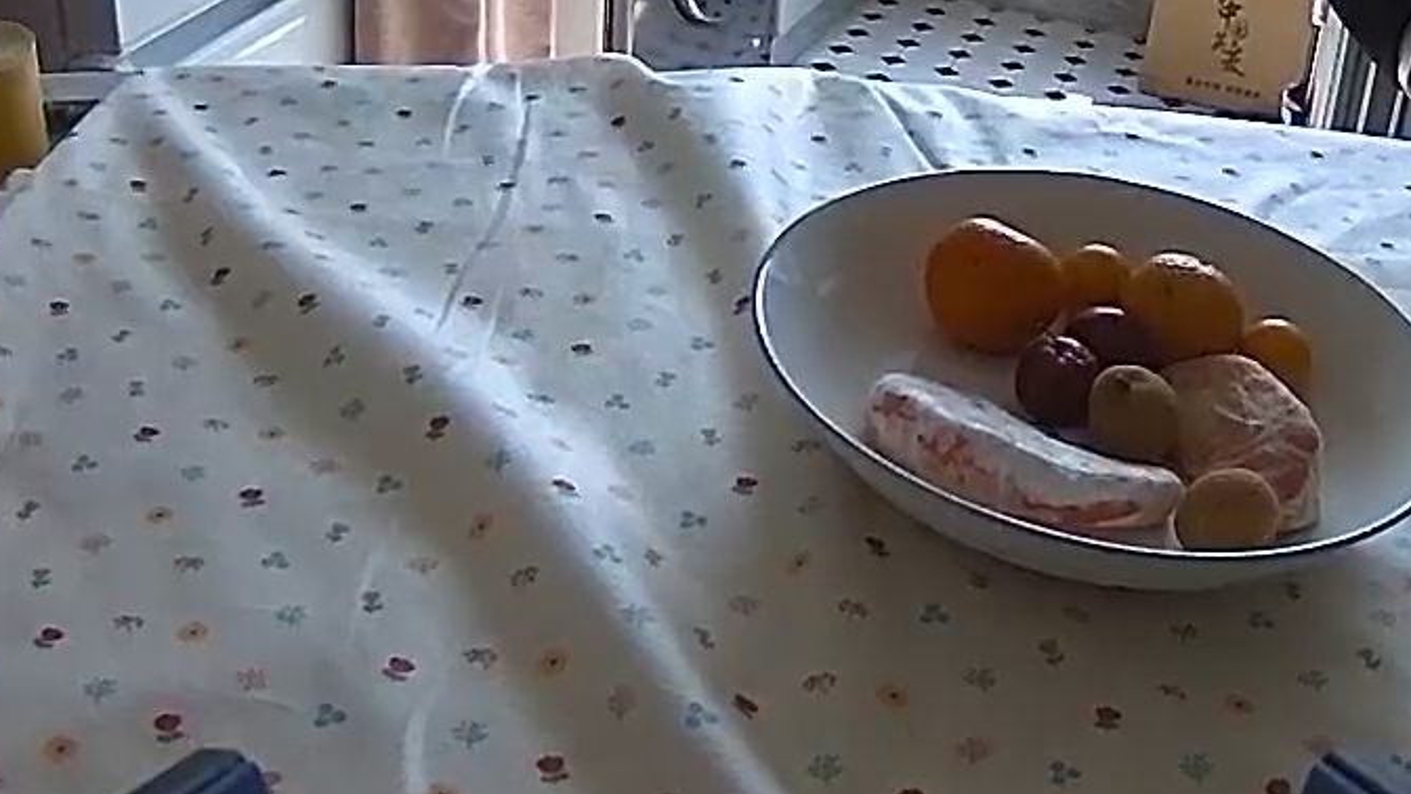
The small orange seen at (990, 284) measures 42 millimeters across.
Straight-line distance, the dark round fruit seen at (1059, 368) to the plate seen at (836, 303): 71 millimeters.
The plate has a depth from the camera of 475 millimeters.
